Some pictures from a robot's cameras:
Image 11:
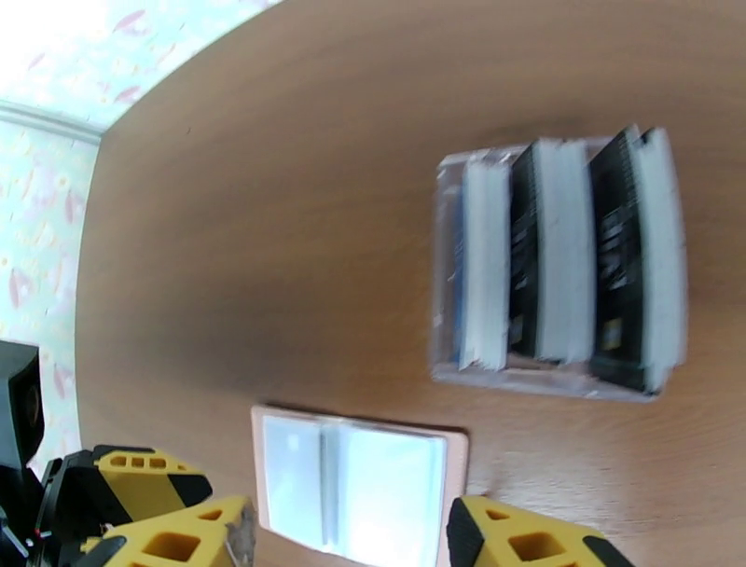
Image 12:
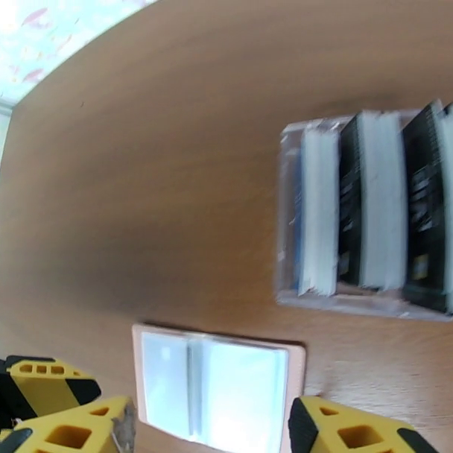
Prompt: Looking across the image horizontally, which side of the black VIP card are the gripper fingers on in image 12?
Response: left

